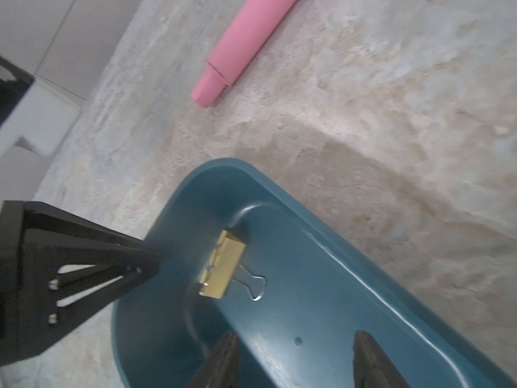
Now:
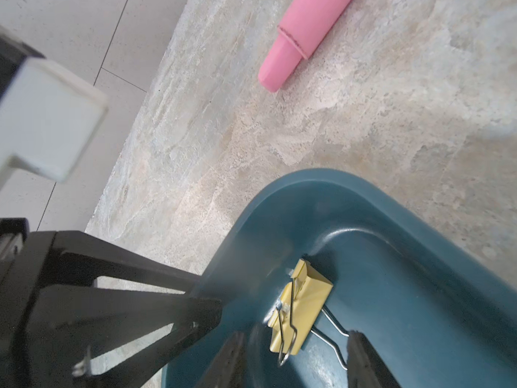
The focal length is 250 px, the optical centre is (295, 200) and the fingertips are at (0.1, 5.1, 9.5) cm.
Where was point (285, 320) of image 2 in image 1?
[211, 273]
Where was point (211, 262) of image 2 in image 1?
[151, 228]
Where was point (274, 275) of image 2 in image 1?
[203, 245]
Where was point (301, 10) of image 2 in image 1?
[222, 52]
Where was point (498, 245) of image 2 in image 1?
[338, 207]
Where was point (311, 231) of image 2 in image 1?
[230, 210]
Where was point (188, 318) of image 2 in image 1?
[133, 264]
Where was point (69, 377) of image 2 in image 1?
[46, 288]
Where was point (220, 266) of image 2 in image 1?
[159, 231]
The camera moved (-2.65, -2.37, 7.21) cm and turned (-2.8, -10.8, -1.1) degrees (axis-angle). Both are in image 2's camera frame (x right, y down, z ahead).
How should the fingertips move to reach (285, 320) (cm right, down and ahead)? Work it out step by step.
Match in image 1: (211, 273)
Lens distortion: small
Without the rotation = (211, 273) rotated by (2.8, 10.8, 1.1) degrees = (260, 256)
Shift in y = 256 − 320 = -64 px
Pixels from centre = 256 − 200 = 56 px
Depth = (focal length × move down − pixels from centre × move ahead) ÷ shift = (250 × (-2.37) − 56 × 7.21) ÷ (-64) = (-592.5 − 403.76) ÷ (-64) = -996.26 ÷ (-64) = 15.6 cm
Right of the camera ≈ -0.7 cm
Down from the camera ≈ 6.9 cm
Offset = (right, down, depth) − fingertips = (-0.7, 6.9, 15.6) − (0.1, 5.1, 9.5) = (-0.8, 1.8, 6.1) cm
Between the fingers? no
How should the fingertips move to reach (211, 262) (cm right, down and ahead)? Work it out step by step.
Match in image 1: (151, 228)
Lens distortion: small
Without the rotation = (151, 228) rotated by (2.8, 10.8, 1.1) degrees = (208, 212)
Shift in y = 212 − 262 = -50 px
Pixels from centre = 212 − 200 = 12 px
Depth = (focal length × move down − pixels from centre × move ahead) ÷ shift = (250 × (-2.37) − 12 × 7.21) ÷ (-50) = (-592.5 − 86.52) ÷ (-50) = -679.02 ÷ (-50) = 13.6 cm
Right of the camera ≈ -4.6 cm
Down from the camera ≈ 3.1 cm
Offset = (right, down, depth) − fingertips = (-4.6, 3.1, 13.6) − (0.1, 5.1, 9.5) = (-4.7, -2.0, 4.1) cm
Between the fingers? no
